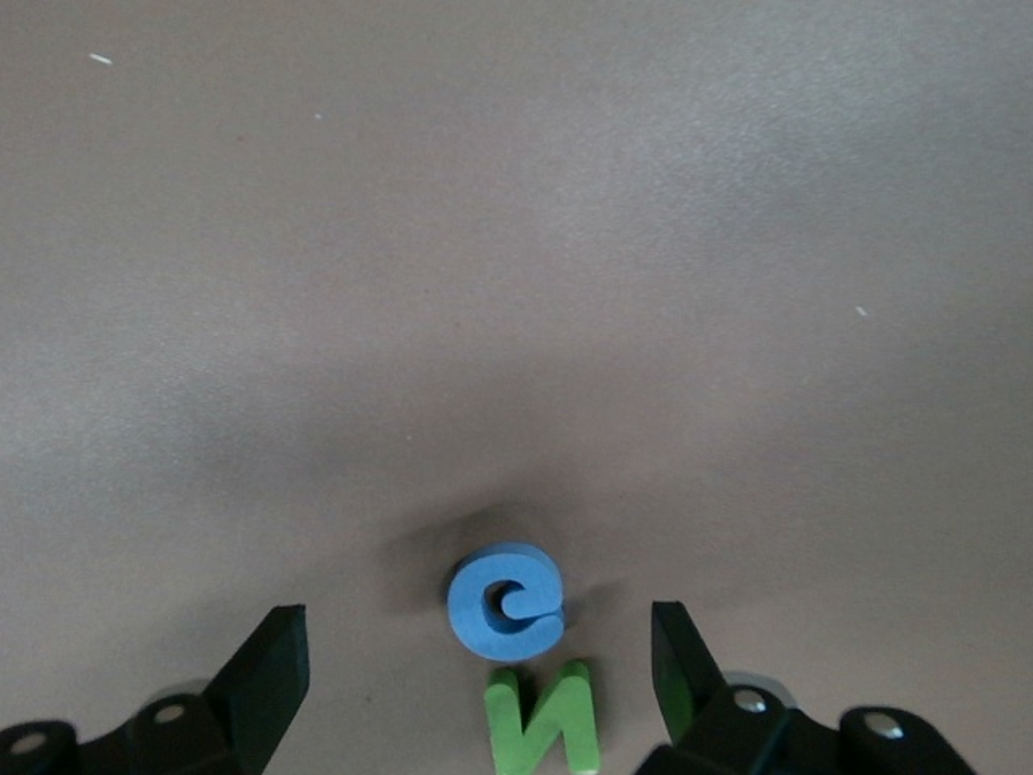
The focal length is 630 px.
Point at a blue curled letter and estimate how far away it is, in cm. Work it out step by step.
Position in the image: (525, 630)
Edge pixels: (501, 543), (508, 660)
Size in pixels = √((508 − 501)² + (660 − 543)²) = 117 px
True size ≈ 3.2 cm
Depth = focal length × true size / size in pixels = 630 × 3.2 / 117 = 17.2 cm
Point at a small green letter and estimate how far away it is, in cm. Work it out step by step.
Position in the image: (565, 711)
Edge pixels: (489, 728), (592, 716)
Size in pixels = √((592 − 489)² + (728 − 716)²) = 104 px
True size ≈ 2.9 cm
Depth = focal length × true size / size in pixels = 630 × 2.9 / 104 = 17.6 cm
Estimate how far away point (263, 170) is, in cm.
16.1
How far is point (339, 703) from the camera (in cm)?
18.2
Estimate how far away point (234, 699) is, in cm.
11.4
